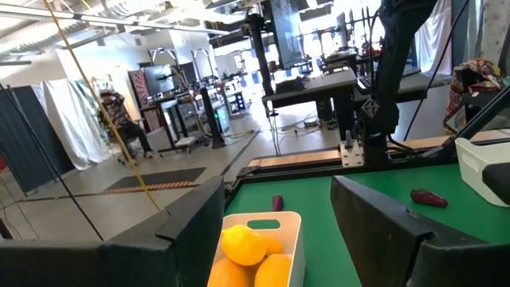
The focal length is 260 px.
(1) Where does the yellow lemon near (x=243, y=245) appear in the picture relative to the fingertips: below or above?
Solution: Below.
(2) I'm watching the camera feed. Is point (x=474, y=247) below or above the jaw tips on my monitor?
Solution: Below.
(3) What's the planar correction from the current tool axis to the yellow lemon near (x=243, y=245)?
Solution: 0.029 m left and 0.190 m down.
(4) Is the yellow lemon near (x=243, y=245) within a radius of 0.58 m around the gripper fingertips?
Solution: Yes.
